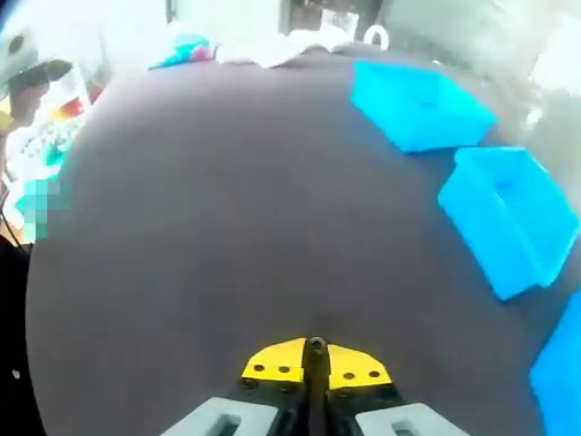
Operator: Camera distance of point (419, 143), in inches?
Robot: About 8.3 inches from the camera.
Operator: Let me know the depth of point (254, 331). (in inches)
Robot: Approximately 4.8 inches.
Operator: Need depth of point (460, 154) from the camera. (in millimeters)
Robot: Approximately 146 millimeters.
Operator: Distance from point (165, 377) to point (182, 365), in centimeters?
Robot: I get 1.5 centimeters.
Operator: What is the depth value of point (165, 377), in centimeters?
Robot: It's about 10.0 centimeters away.
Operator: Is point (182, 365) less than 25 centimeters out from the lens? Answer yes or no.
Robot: Yes.
